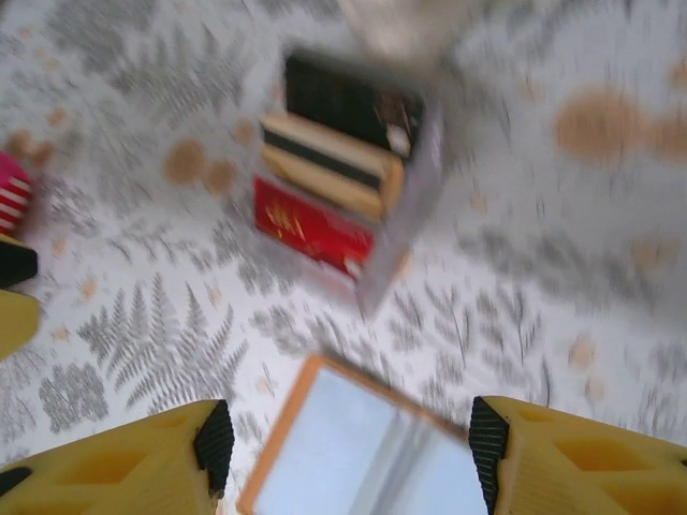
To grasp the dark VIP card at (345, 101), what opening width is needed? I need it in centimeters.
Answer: 3.2 centimeters
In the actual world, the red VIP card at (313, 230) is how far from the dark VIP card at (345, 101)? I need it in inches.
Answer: 2.8 inches
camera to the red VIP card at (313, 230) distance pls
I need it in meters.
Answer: 0.241 meters
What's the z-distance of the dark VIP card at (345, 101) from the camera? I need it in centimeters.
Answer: 22.0 centimeters
